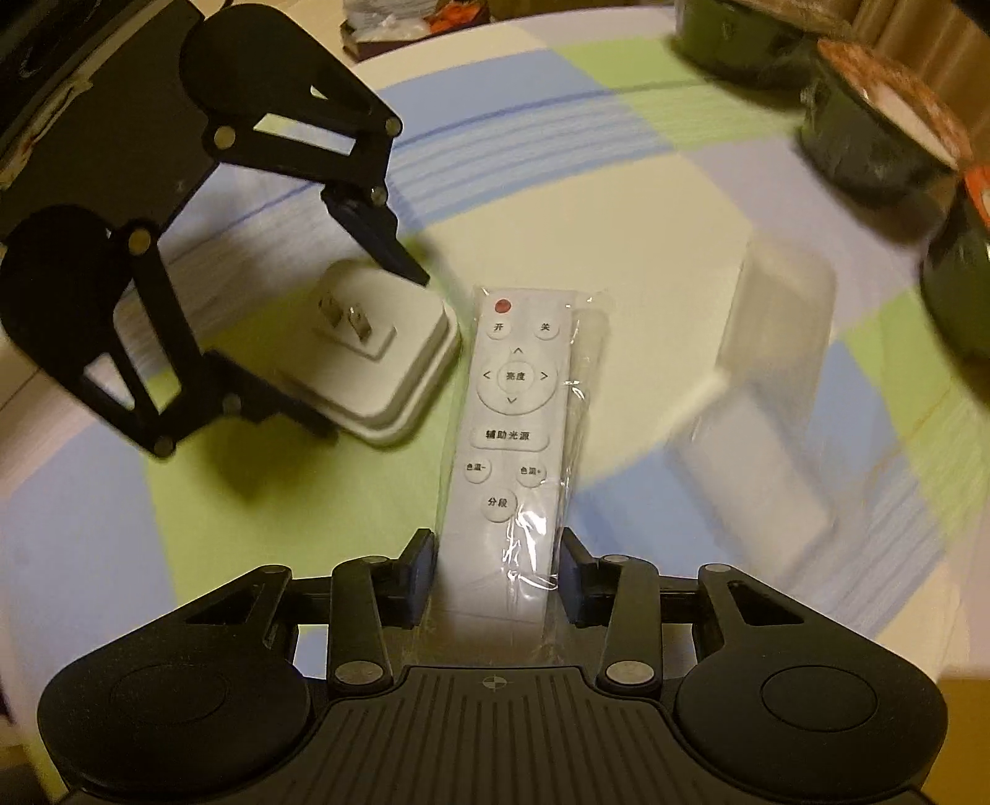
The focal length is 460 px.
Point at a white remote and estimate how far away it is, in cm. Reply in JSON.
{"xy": [493, 585], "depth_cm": 13.7}
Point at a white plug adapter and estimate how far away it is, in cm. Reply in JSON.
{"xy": [372, 345], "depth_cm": 15.2}
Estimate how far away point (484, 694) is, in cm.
5.2
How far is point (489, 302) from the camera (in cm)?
16.9
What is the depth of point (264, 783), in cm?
3.3
